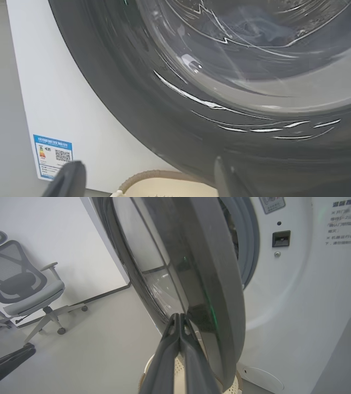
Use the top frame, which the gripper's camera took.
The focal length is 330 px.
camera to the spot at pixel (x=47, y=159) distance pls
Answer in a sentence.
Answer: It's about 55.7 centimetres away.
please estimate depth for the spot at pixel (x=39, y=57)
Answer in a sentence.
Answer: The spot at pixel (x=39, y=57) sits about 44.6 centimetres away.
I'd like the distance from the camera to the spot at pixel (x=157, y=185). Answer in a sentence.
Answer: I'd say 50.5 centimetres.
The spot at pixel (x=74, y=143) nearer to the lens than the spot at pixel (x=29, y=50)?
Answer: no
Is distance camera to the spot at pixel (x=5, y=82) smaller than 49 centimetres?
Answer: no
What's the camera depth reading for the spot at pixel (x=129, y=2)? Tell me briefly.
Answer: Around 38.7 centimetres.
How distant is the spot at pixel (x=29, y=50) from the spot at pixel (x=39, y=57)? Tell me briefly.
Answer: Roughly 1.6 centimetres in a straight line.
